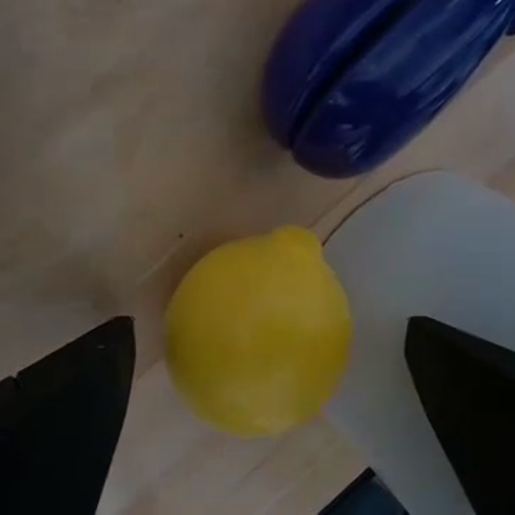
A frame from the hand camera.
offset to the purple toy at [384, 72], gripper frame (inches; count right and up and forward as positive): [+0.7, +2.3, -0.4]
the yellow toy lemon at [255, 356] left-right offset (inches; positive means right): -0.2
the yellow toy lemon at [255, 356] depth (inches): 3.7
